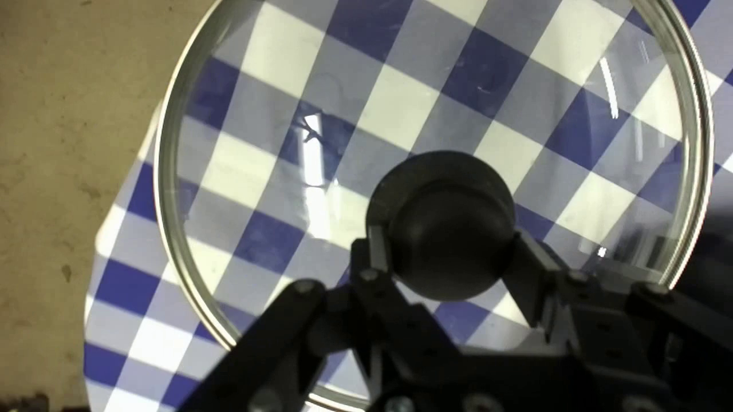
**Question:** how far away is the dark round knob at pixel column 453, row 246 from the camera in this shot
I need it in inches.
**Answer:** The dark round knob at pixel column 453, row 246 sits about 5.8 in away.

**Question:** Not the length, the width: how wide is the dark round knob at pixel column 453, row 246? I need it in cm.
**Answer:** About 5.5 cm across.

